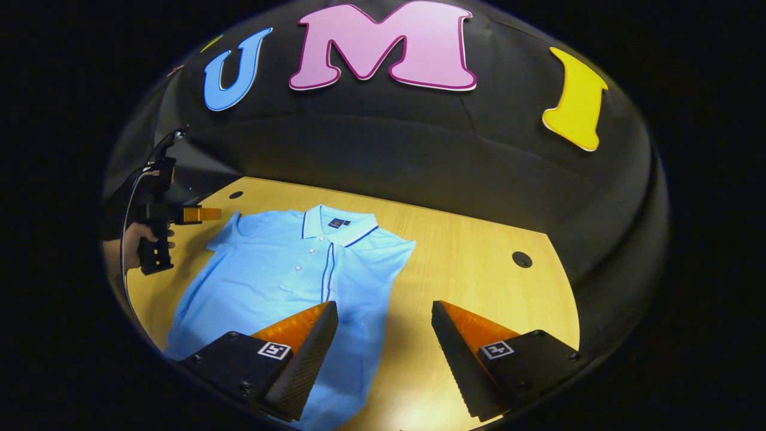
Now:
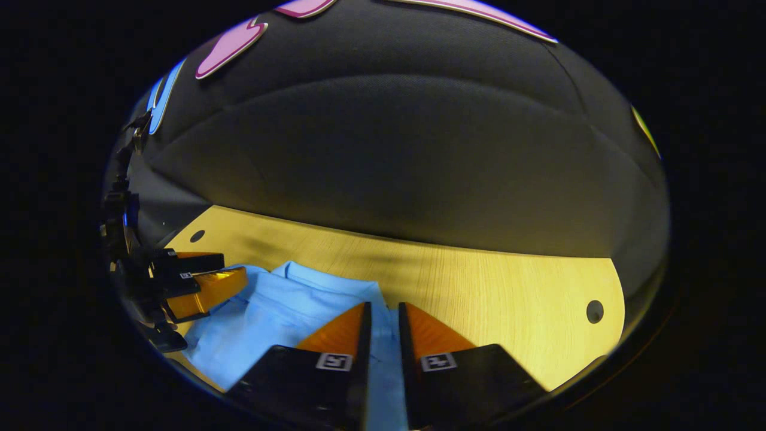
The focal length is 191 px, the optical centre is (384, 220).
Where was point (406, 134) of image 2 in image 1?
[390, 143]
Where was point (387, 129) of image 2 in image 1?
[383, 140]
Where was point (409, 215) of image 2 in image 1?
[390, 182]
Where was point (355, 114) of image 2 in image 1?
[371, 133]
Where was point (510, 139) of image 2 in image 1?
[433, 146]
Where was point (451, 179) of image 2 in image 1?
[409, 163]
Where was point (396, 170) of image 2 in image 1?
[385, 158]
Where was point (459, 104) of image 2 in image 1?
[411, 133]
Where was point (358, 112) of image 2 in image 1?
[372, 133]
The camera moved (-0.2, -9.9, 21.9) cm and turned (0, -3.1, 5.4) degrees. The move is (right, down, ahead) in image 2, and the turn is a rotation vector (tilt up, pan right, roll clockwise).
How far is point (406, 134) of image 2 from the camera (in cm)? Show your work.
In image 1: (390, 143)
Lens distortion: too large to triangulate
Depth by eye ≈ 13.9 cm
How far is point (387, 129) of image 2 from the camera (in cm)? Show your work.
In image 1: (383, 140)
Lens distortion: too large to triangulate
Depth by eye ≈ 13.7 cm
